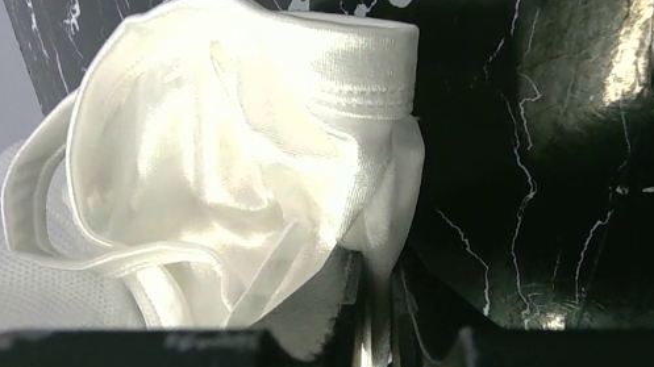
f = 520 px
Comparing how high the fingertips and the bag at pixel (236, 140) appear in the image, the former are lower.
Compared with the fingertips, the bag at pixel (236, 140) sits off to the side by 1.7in left.
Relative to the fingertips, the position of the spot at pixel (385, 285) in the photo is lower.
